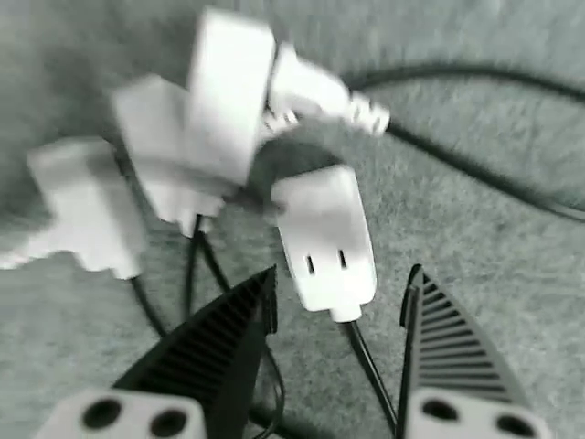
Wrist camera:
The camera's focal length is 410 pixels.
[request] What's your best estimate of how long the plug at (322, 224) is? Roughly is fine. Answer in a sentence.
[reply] End to end, the plug at (322, 224) spans about 55 millimetres.
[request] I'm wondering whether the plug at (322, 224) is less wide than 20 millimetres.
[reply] no
